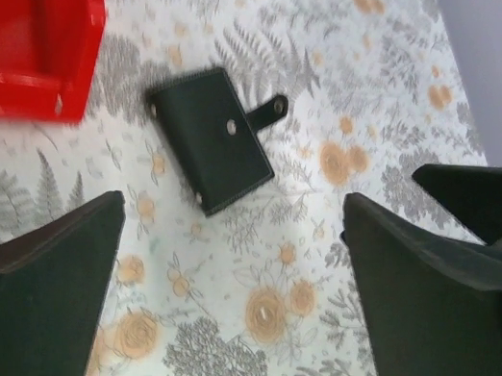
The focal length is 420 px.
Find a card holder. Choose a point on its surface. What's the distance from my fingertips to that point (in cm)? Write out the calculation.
Where the fingertips would meet: pixel (234, 201), depth ≈ 14.9 cm
Card holder: pixel (209, 126), depth ≈ 31.9 cm
Ahead = object depth - fingertip depth = 31.9 - 14.9 = 17.0 cm
Right of the fingertips ≈ -2.2 cm
Down from the fingertips ≈ -3.6 cm
Total distance = sqrt(ahead^2 + right^2 + down^2) = sqrt(17.0^2 + (-2.2)^2 + (-3.6)^2) = 17.5 cm
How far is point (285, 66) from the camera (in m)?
0.426
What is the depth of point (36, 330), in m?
0.087
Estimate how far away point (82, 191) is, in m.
0.267
